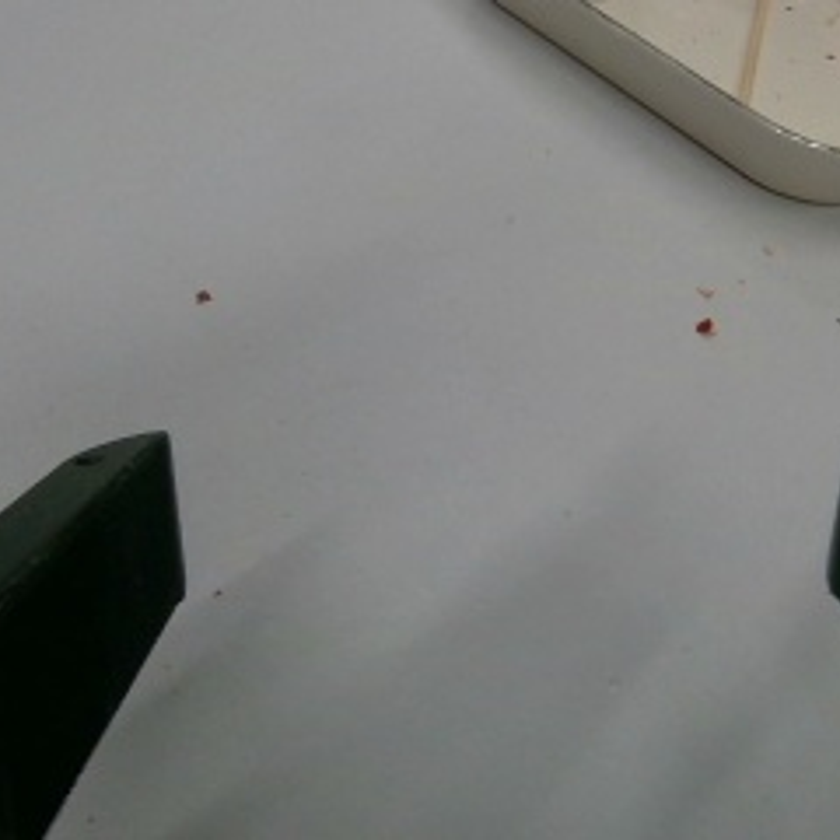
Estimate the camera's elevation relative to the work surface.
Approx. 4.5 inches.
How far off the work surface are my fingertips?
Approx. 0.7 inches.
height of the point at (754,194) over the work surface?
Approx. 0.0 inches.
